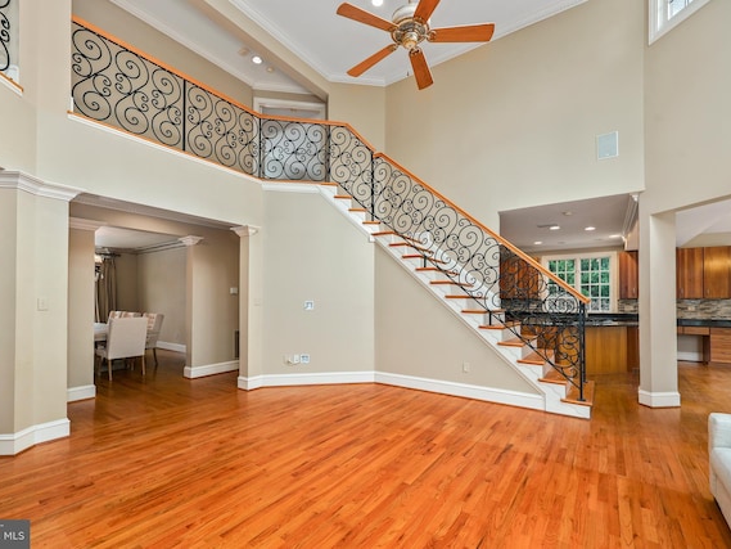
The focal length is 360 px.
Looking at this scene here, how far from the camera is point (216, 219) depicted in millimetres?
4751

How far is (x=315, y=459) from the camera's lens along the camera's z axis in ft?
9.82

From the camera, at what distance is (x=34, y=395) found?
314 centimetres

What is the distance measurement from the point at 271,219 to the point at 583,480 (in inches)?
186

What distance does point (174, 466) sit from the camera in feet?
9.31

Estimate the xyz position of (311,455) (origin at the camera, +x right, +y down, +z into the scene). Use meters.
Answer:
(-0.47, 1.56, 3.06)

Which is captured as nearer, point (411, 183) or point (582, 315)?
point (582, 315)

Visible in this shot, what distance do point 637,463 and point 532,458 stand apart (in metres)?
0.84

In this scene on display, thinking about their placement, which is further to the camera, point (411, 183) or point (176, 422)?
point (411, 183)

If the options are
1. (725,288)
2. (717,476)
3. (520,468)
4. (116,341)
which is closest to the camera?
(717,476)

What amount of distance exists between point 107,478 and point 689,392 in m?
7.18

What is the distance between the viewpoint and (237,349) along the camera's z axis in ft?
21.7

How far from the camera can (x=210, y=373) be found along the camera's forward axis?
6.10 meters

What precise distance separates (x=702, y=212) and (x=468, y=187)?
10.5 ft

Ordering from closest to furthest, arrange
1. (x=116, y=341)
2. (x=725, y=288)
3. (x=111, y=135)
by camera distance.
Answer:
(x=111, y=135) → (x=116, y=341) → (x=725, y=288)

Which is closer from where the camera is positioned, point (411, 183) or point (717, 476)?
point (717, 476)

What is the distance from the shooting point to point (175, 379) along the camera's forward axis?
5739mm

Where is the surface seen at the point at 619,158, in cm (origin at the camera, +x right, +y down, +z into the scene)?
(329, -150, 478)

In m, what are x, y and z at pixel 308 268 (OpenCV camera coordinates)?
(-0.88, -0.10, 5.46)

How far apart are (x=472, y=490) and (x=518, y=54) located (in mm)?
5933

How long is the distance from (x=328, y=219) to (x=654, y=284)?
4444 millimetres

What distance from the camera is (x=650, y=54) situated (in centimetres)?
455

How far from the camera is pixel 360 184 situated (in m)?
6.82
